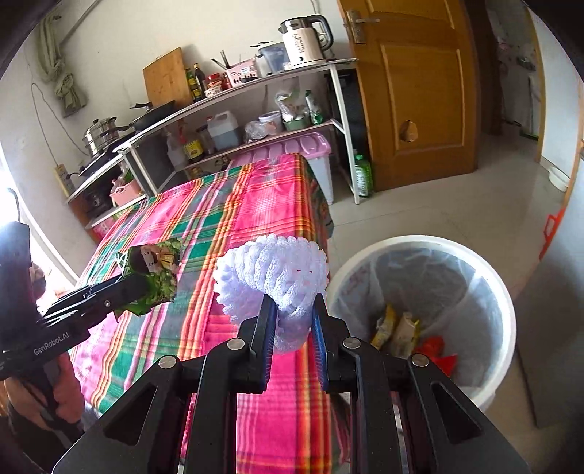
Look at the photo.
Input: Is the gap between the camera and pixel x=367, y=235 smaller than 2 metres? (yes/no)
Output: yes
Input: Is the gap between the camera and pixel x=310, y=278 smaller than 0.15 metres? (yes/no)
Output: yes
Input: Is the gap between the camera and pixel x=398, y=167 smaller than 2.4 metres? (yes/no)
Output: yes
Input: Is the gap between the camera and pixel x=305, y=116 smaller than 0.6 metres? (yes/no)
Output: no
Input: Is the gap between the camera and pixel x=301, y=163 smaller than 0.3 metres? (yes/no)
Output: no
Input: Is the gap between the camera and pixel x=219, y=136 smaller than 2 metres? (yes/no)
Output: yes
